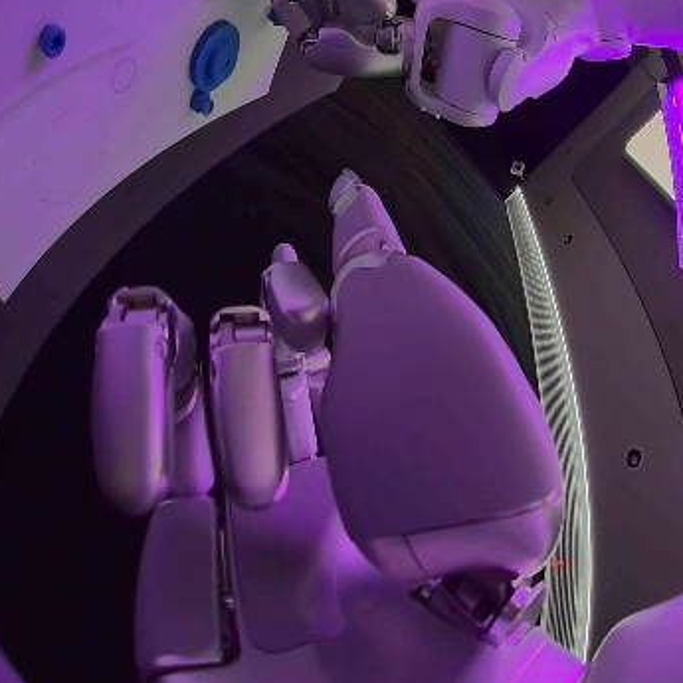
Please tell me whether the point at 559,299 or the point at 600,280 is farther from the camera. -> The point at 559,299.
How far is the point at 123,228 from the point at 224,127, in cm? -> 18 cm.
From the camera's point of view, how much farther is the point at 533,244 than the point at 224,127, in cm? -> 165 cm.
Tell me if the point at 123,228 is farther away than the point at 598,224. Write 1 for yes and 0 for no. -> 0
The point at 585,301 closer than 300 cm to the lens? Write 1 for yes and 0 for no. -> 1
